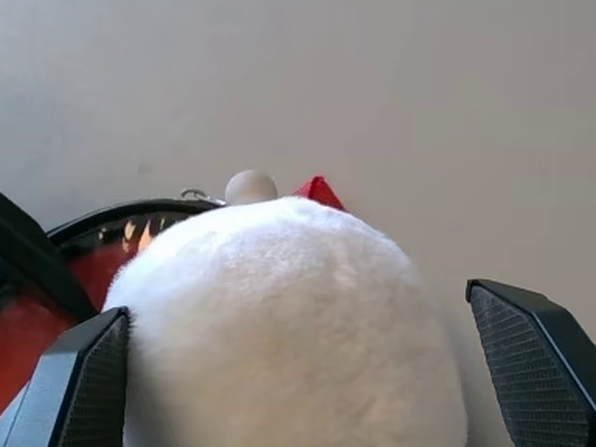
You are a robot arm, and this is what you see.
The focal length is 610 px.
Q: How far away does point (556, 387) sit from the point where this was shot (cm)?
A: 9.2 cm.
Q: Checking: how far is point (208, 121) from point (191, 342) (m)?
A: 0.142 m.
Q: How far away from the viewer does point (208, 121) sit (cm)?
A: 25.0 cm.
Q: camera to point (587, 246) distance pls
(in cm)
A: 21.3 cm.
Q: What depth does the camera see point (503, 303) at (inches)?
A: 4.5 in.
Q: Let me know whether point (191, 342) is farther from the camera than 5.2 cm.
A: Yes.
